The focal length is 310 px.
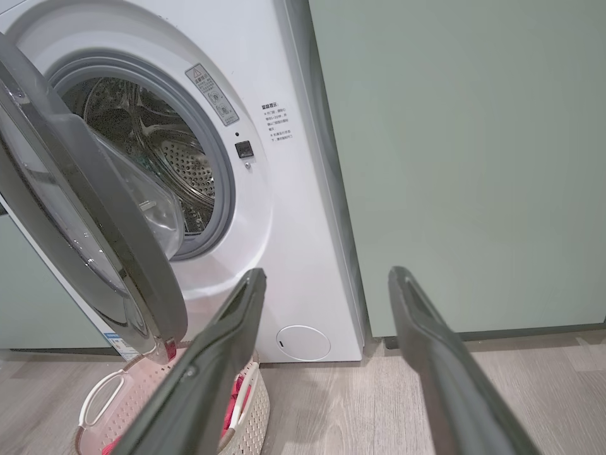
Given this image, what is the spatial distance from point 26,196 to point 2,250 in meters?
0.273

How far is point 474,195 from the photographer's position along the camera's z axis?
0.437 metres

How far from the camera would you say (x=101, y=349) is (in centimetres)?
86.3

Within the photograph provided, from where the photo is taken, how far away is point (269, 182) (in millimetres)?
492

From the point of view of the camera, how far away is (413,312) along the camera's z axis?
82 millimetres

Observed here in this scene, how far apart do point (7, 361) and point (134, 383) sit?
0.814 metres

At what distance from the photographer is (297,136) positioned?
43.3cm

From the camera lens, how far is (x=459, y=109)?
0.390 m

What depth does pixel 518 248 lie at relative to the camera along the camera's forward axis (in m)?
0.461

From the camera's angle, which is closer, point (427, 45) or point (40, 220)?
point (427, 45)

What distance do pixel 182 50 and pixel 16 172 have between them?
356 mm

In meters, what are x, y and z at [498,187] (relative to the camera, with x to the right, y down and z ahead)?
(0.279, -0.058, 0.424)

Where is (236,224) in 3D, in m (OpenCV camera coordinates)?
(-0.114, -0.005, 0.548)

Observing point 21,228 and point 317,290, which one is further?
point 21,228

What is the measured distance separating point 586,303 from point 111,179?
72.0cm

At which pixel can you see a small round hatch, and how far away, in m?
(303, 342), 0.637 m

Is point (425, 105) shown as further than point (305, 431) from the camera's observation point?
No

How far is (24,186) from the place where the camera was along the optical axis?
1.782 ft
